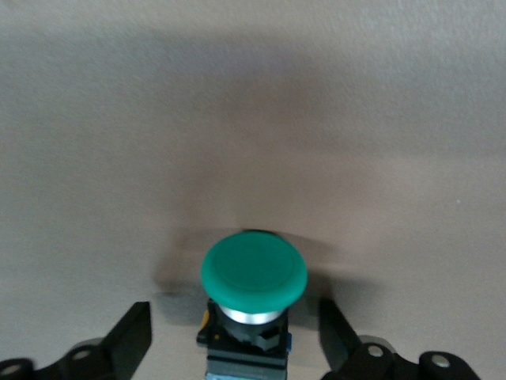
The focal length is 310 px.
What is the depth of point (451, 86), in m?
0.096
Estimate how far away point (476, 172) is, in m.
0.108
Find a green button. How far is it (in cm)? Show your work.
Position in the image: (254, 271)
Endpoints: (202, 272), (307, 272)
Apparent size = 307 - 202 = 105 px
True size ≈ 3.9 cm
Depth = focal length · true size / apparent size = 310 · 3.9 / 105 = 11.5 cm
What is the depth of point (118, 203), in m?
0.128
